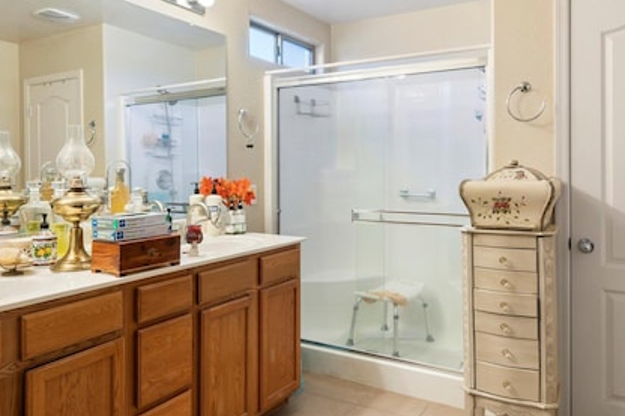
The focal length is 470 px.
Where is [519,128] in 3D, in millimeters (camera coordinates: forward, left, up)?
(2169, -980, 379)

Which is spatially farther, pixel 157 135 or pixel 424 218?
pixel 424 218

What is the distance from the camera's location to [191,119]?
2.65 meters

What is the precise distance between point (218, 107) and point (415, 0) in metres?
1.62

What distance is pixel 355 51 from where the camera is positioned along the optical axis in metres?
3.77

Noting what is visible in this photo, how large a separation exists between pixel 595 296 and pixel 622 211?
397 millimetres

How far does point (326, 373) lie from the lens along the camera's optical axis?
2989 millimetres

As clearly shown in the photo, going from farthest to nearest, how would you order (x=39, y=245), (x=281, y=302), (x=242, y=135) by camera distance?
(x=242, y=135)
(x=281, y=302)
(x=39, y=245)

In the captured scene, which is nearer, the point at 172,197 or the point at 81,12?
the point at 81,12

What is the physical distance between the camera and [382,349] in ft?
9.69

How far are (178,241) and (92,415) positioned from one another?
24.8 inches

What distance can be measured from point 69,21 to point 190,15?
2.24ft

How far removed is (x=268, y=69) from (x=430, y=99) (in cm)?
111

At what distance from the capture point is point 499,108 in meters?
2.21

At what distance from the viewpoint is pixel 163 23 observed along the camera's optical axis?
244 centimetres

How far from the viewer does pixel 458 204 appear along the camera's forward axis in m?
3.03

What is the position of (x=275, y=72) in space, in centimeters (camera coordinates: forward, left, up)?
(308, 24, 90)

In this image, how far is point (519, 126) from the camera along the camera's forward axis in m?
2.17

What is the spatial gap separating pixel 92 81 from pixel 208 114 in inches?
27.7

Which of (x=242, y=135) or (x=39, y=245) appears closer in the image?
(x=39, y=245)

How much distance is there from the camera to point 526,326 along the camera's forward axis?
1.88 m

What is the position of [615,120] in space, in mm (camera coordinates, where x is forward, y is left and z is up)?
(1961, -1315, 379)

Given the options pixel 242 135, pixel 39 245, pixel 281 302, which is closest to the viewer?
pixel 39 245
